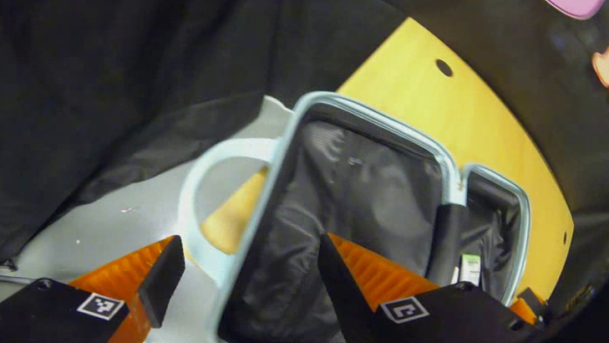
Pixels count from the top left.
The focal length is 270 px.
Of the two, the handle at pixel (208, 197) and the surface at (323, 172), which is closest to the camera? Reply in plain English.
Pretty sure it's the surface at (323, 172).
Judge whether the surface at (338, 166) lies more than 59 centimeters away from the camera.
no
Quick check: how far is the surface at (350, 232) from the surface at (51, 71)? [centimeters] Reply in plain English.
Roughly 53.1 centimeters.
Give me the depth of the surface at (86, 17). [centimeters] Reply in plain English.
24.0 centimeters.
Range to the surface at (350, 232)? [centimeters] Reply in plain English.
It's 26.9 centimeters away.
